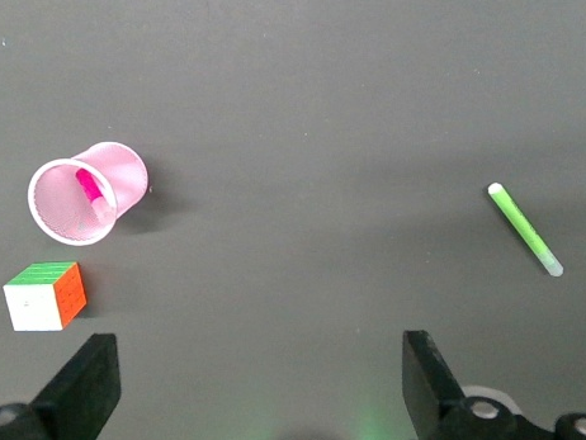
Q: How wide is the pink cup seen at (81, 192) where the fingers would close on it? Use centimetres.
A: Probably around 8.3 centimetres.
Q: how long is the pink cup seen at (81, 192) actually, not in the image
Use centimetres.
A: About 12.4 centimetres, I think.
